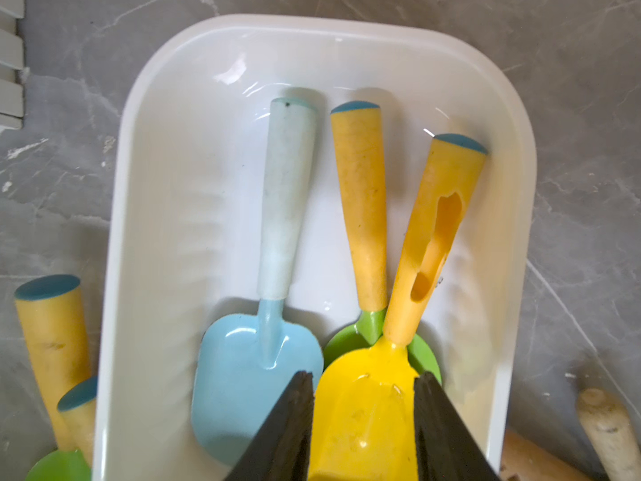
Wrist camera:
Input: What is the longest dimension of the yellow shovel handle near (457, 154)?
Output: 10.3 cm
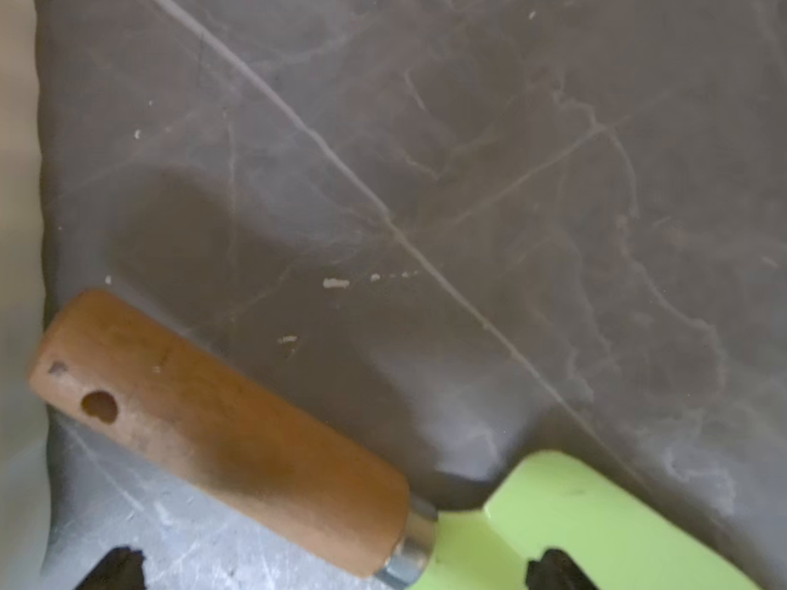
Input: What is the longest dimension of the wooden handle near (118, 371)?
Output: 8.0 cm
